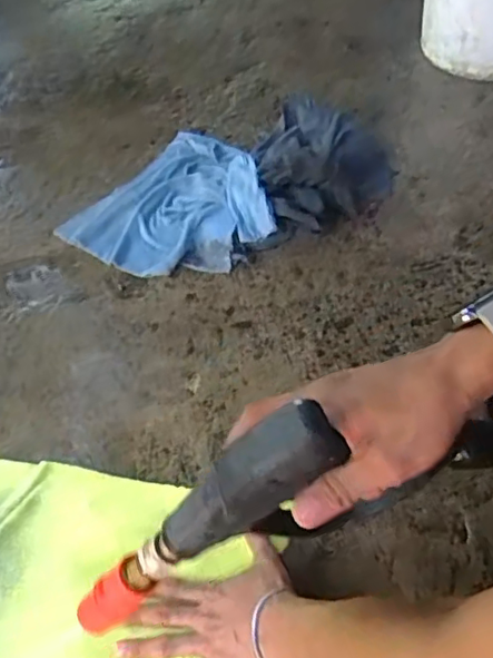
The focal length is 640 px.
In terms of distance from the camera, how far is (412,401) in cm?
33.4

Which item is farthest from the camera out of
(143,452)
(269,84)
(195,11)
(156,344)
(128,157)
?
(195,11)

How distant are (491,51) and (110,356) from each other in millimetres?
827

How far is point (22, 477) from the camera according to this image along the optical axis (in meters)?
0.69

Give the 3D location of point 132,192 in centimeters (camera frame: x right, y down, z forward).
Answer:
(-17.3, -21.1, 98.2)

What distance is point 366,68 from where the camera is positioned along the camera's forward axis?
117.4cm

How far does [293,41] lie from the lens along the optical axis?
49.76 inches

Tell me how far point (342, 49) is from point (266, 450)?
1105 millimetres

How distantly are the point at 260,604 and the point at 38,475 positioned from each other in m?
0.29

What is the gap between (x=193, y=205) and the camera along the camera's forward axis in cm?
93.4

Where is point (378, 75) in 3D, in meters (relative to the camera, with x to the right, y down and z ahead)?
(0.247, -0.472, 1.160)

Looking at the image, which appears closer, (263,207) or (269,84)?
(263,207)

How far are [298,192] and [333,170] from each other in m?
0.06

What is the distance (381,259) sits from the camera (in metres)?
0.85

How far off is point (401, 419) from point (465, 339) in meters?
0.06

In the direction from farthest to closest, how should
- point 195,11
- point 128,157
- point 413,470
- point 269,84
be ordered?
1. point 195,11
2. point 269,84
3. point 128,157
4. point 413,470

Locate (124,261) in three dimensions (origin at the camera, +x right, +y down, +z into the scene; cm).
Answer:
(-16.9, -9.5, 89.4)

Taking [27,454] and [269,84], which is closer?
[27,454]

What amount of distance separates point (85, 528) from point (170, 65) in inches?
36.37

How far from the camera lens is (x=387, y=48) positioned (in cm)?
121.0

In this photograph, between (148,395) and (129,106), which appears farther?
(129,106)

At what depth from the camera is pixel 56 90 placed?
119.8cm

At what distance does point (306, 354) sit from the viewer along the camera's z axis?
2.510 ft
